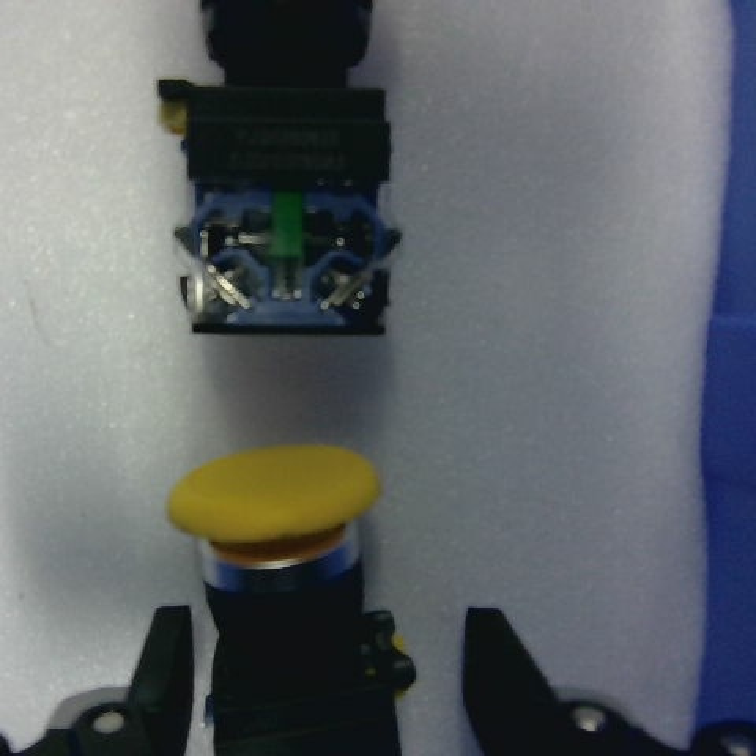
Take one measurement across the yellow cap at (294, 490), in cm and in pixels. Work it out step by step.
Actual span: about 4.1 cm
Opposite edges: (169, 508), (377, 479)
Span in pixels = sqrt((377 - 169)^2 + (508 - 479)^2) = 210 px
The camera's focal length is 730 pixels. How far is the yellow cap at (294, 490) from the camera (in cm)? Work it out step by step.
Depth = focal length * actual span / span in pixels = 730 * 4.1 / 210 = 14.3 cm
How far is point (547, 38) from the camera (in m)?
0.145
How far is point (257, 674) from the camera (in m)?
0.135
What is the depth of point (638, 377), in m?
0.155
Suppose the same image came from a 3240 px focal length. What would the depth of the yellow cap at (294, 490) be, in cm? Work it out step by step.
Depth = focal length * actual span / span in pixels = 3240 * 4.1 / 210 = 63.3 cm
